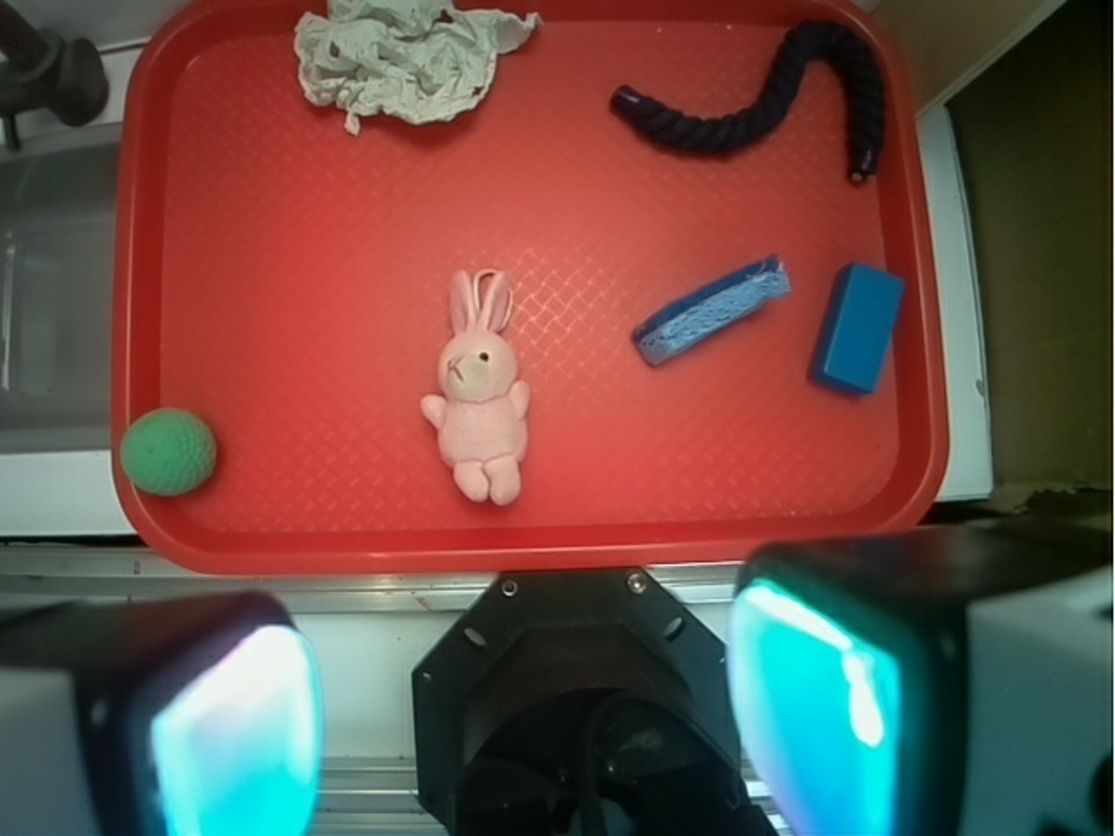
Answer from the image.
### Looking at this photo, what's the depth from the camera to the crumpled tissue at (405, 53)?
267 millimetres

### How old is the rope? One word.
Unknown

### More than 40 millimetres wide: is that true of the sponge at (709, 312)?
no

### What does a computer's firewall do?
It filters network traffic to block unwanted connections.

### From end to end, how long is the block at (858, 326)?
64 millimetres

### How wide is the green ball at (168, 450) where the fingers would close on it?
41 millimetres

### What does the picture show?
A red tray holds a pink toy bunny, a green ball, crumpled paper, a dark rope, a blue sponge and a blue block, with a robot gripper at the bottom edge.

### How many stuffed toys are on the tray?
There is one stuffed toy on the tray.

